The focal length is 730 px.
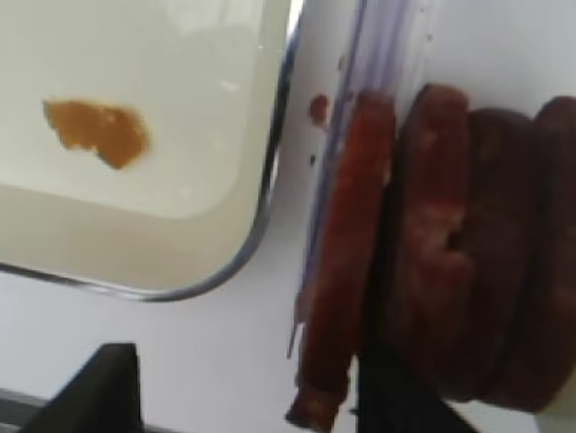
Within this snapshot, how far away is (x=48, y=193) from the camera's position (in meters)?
0.190

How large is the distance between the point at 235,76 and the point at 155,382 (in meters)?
0.097

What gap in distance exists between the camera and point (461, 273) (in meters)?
0.121

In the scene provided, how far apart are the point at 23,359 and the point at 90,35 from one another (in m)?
0.103

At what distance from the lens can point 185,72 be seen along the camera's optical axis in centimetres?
17.1

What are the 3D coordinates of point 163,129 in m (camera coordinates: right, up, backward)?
(-0.031, 0.022, -0.178)

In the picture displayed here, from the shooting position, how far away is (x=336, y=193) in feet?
0.402

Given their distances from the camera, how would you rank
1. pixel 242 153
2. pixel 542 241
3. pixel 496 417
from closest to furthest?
pixel 542 241 → pixel 242 153 → pixel 496 417

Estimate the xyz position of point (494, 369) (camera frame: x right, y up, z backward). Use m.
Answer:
(0.036, -0.027, -0.132)

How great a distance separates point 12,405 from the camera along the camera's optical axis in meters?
0.459

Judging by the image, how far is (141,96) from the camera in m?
0.175

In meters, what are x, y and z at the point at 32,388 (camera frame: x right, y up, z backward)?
(-0.078, -0.053, -0.222)

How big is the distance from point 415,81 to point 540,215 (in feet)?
0.179

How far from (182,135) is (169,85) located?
13 mm

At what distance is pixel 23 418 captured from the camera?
44.7 centimetres

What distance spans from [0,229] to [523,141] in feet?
0.408

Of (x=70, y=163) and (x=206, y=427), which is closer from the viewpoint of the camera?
(x=70, y=163)

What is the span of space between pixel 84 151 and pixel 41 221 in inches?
0.83

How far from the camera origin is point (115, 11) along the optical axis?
16.7 centimetres

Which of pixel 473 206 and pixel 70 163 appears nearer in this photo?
pixel 473 206

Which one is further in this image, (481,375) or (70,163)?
(70,163)

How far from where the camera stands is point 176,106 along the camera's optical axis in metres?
0.175

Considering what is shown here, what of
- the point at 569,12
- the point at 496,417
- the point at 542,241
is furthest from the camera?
the point at 496,417
